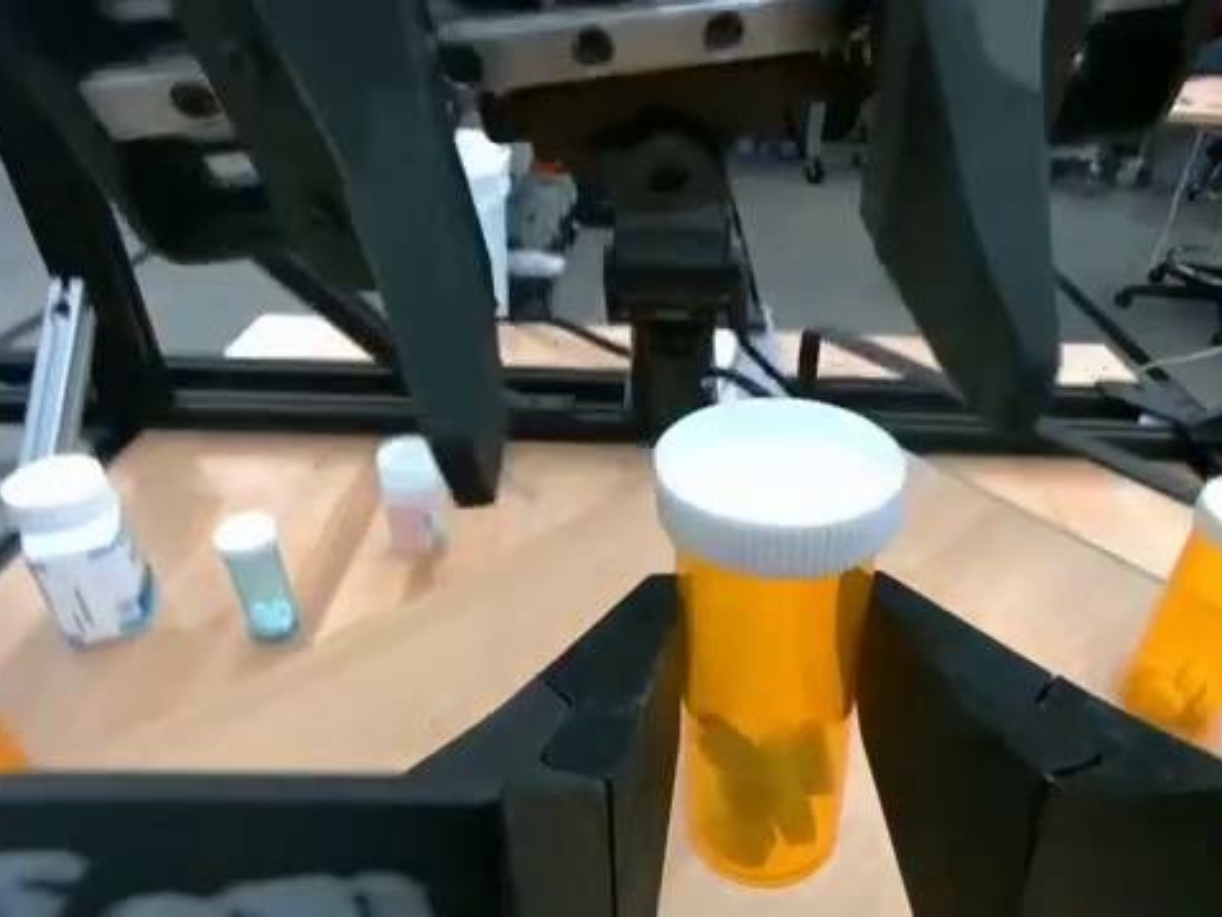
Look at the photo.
Moving a pointer rightward across the image, is the white bottle at (92,571) reached after the white cap at (775,467)?
1. no
2. yes
1
If the robot finishes with the white bottle at (92,571) and moves on to the white cap at (775,467), is its sideways motion in the image to the left or right?
1. right
2. left
1
Dragging both straight at the camera, does the white cap at (775,467) reach it before the white bottle at (92,571)?
1. no
2. yes
2
In a camera coordinate system whose z axis points into the scene, would the white cap at (775,467) sit at a higher z than the white bottle at (92,571)?
1. yes
2. no
2
